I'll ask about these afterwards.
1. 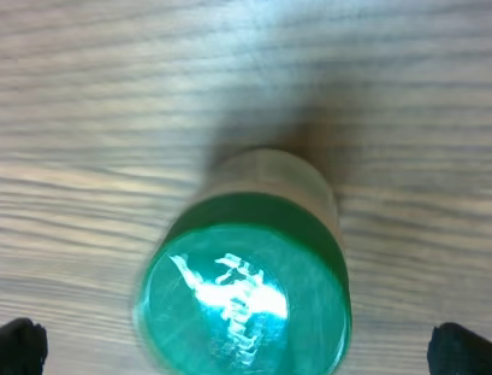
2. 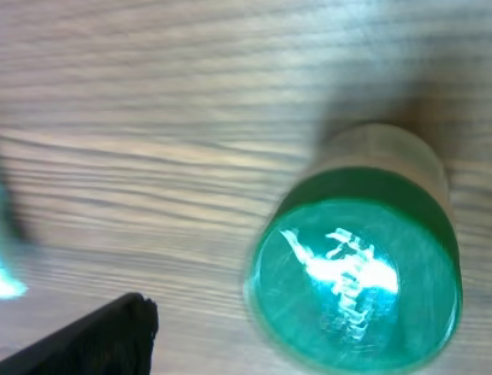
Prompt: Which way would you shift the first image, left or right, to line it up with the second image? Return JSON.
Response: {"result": "right"}

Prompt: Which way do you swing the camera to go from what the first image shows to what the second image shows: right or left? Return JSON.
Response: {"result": "left"}

